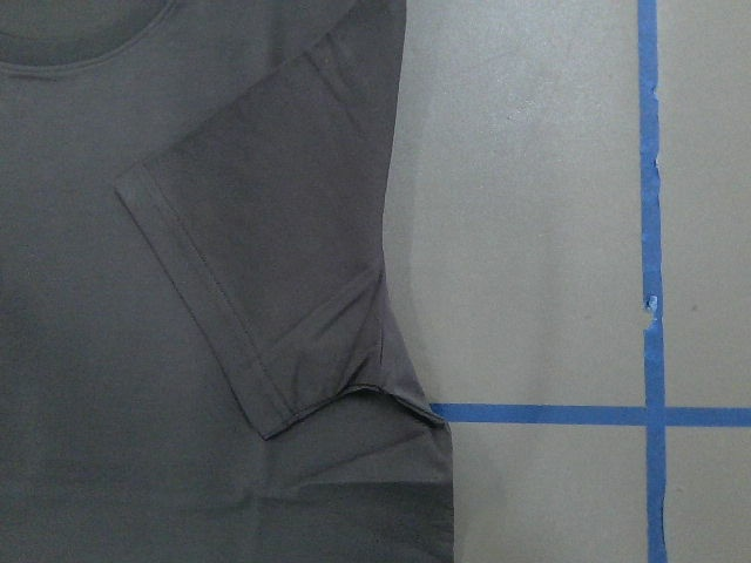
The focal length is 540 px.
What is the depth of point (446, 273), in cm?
30.1
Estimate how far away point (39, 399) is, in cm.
31.7
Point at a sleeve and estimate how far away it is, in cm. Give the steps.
Pixel: (256, 211)
Opposite edges: (258, 83), (290, 425)
Span in pixels = sqrt((290 - 258)^2 + (425 - 83)^2) = 343 px
Physical span: about 19.8 cm
Distance from the camera = focal length * physical span / span in pixels = 540 * 19.8 / 343 = 31.2 cm
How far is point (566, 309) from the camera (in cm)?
29.3
